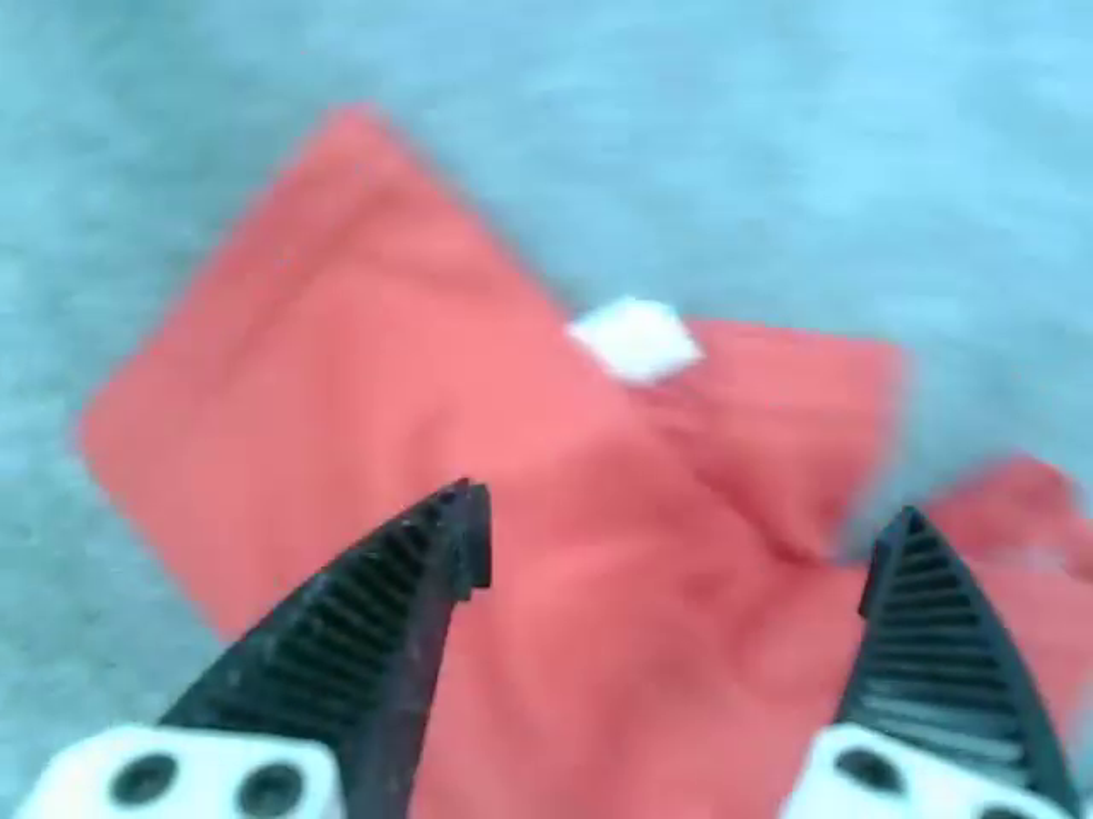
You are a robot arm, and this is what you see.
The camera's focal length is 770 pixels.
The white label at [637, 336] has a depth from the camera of 0.175 m.
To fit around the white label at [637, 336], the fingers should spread 0.021 m.
